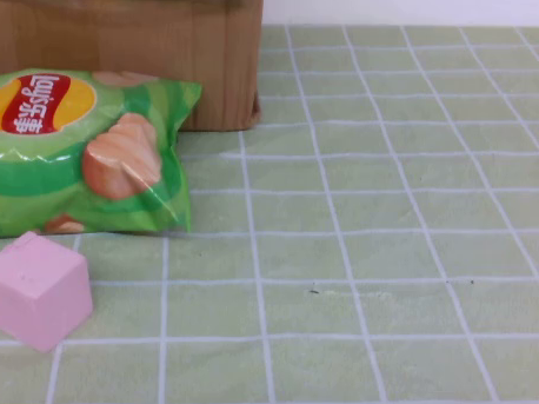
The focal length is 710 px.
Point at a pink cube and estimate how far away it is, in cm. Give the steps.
Position in the image: (35, 282)
Edges: (3, 250), (72, 329)
Size in the image = √((72 − 3)² + (329 − 250)²) = 105 px
Actual size ≈ 4.9 cm
Distance from the camera = focal length × actual size / size in the image = 710 × 4.9 / 105 = 33.1 cm
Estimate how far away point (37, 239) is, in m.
0.34
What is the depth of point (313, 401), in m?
0.32
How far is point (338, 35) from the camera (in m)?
0.61
